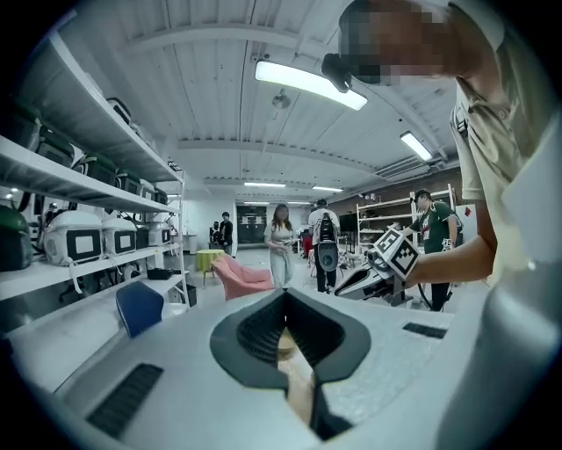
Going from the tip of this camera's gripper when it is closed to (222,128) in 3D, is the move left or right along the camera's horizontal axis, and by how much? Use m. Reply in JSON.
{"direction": "left", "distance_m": 1.037}

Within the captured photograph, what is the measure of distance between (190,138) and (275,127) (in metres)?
1.609

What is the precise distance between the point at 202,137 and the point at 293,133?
171.9 cm

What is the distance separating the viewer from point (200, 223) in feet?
15.150

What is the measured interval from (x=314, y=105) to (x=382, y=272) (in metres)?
2.218

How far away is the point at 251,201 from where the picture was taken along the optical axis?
496.1 cm

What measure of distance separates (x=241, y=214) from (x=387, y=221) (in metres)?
5.162

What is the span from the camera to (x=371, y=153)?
2616mm

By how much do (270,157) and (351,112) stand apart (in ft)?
6.586

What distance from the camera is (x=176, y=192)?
13.572 feet

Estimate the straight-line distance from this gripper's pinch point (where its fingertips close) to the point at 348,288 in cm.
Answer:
21.8

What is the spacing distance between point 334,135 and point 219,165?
2841 mm

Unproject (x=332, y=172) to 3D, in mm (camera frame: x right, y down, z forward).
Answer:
(1563, -1595, 3843)

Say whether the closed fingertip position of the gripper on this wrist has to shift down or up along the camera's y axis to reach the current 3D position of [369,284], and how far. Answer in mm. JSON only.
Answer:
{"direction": "down", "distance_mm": 67}

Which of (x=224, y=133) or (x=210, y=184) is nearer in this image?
(x=224, y=133)

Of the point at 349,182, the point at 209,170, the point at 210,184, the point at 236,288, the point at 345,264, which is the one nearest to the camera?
the point at 236,288

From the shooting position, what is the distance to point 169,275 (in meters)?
1.219

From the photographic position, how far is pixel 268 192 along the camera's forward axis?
4.839 m

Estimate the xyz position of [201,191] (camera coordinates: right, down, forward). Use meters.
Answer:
(-3.168, -1.284, 4.674)

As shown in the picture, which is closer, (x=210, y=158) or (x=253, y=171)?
(x=210, y=158)

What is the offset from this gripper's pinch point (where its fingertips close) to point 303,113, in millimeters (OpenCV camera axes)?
(316, -1737, 1566)

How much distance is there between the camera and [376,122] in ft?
5.325

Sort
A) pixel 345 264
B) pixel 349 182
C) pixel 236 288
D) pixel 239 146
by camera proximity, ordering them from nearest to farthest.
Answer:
pixel 236 288, pixel 239 146, pixel 345 264, pixel 349 182

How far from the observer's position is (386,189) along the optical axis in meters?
3.697

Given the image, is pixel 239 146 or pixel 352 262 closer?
pixel 239 146

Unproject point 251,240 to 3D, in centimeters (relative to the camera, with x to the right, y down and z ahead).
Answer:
(-120.7, 65.6, 513.0)

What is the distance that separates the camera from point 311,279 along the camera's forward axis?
294.9 centimetres
